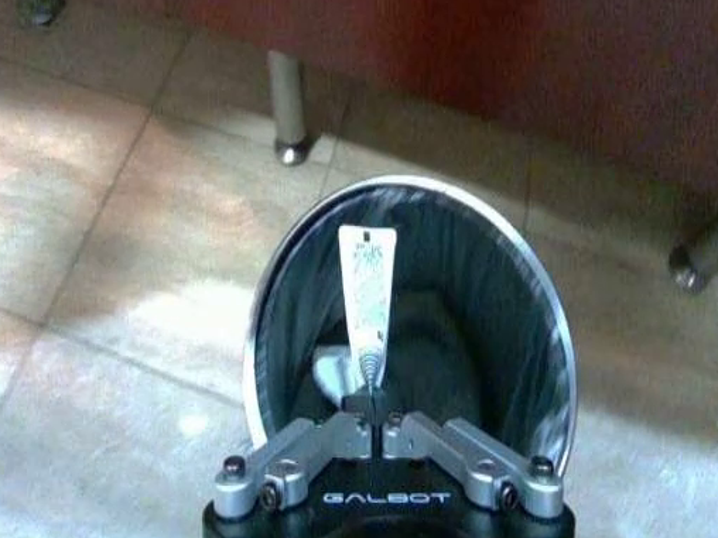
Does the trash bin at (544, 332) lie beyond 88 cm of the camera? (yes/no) No.
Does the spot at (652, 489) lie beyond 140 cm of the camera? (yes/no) No.
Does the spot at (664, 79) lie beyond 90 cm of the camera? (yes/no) No.
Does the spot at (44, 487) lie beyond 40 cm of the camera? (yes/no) Yes.
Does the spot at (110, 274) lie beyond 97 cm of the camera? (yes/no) No.
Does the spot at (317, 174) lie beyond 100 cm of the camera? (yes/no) No.
